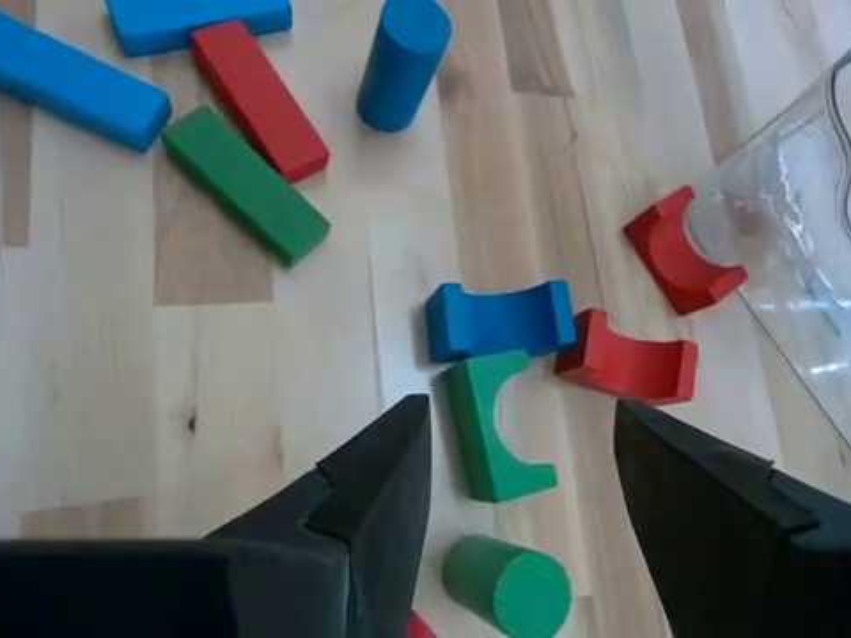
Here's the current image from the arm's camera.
Q: For the red arched block at x=699, y=282 to end up at the blue arched block at x=483, y=325, does it shift right or left?
A: Left.
Q: Depth relative to the camera, the green cylinder vs the red arched block at x=699, y=282: closer or farther?
A: Closer.
Q: Which way in the image should the gripper move, vertically, to close in on the green cylinder? Reply with up or down.
A: Down.
Q: The arched green block at x=506, y=479 stays put; if you carried the red arched block at x=699, y=282 there, would you move it right or left across the image?
A: Left.
Q: Tell me whether the red arched block at x=699, y=282 needs to go down or up in the image to reach the arched green block at x=506, y=479.
A: Down.
Q: Pretend the robot grabs the green cylinder and brings it to the red arched block at x=699, y=282. Does the gripper carry it left or right in the frame?
A: Right.
